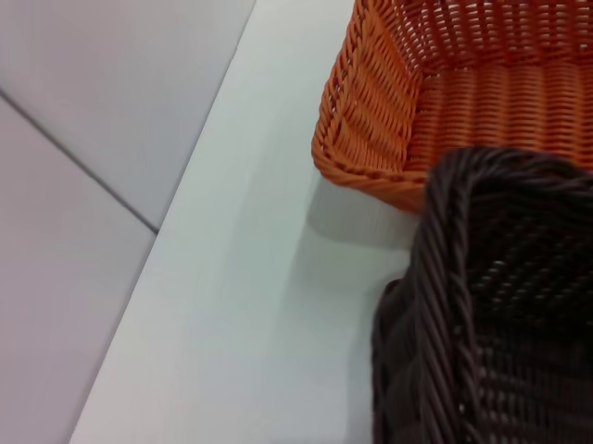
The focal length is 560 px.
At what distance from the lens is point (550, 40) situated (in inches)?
16.78

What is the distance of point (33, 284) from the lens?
406mm

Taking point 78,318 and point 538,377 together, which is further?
point 78,318

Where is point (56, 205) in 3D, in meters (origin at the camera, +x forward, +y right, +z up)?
(0.419, -0.172, 0.014)

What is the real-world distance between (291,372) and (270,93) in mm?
271

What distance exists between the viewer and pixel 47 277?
16.36 inches

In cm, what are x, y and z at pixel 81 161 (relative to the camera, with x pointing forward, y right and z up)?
(43.9, -16.2, 4.9)

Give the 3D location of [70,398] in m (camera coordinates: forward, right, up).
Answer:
(0.443, -0.170, -0.135)

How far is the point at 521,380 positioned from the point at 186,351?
23.5 cm

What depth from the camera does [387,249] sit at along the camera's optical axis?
41.0cm

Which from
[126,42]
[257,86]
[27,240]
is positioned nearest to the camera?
[27,240]

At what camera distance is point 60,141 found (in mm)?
422

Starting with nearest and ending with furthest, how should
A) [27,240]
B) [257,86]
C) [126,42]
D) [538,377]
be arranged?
[538,377] < [27,240] < [126,42] < [257,86]

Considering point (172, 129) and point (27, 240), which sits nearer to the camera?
point (27, 240)

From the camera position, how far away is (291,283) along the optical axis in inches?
16.79

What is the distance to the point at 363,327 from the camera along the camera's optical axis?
38.8 centimetres

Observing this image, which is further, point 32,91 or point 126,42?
point 126,42

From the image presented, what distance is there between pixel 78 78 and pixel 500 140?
31.9 cm

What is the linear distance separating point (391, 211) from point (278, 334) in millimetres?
124

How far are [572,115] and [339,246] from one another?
19.0 cm

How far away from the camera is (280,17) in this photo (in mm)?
586

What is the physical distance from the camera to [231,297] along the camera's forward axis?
44.0 centimetres

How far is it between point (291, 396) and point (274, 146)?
0.222m
